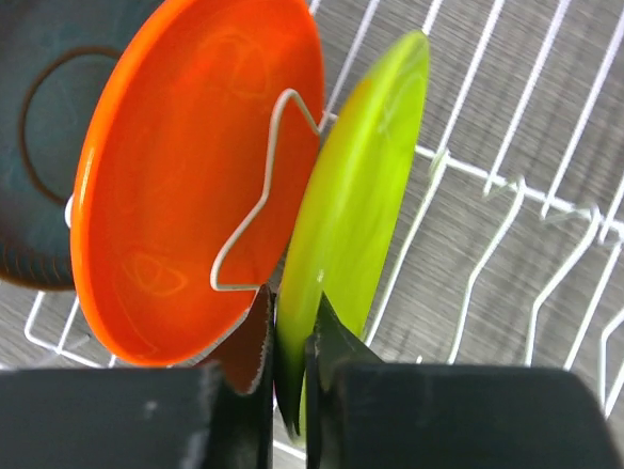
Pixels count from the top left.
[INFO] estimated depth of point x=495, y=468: 3 cm
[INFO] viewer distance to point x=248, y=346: 9 cm
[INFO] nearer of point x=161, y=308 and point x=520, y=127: Point x=161, y=308
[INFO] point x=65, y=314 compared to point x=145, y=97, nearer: Point x=145, y=97
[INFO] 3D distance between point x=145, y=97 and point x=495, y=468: 12 cm
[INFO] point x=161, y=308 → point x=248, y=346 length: 7 cm
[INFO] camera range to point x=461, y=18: 24 cm
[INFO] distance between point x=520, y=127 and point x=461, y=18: 7 cm
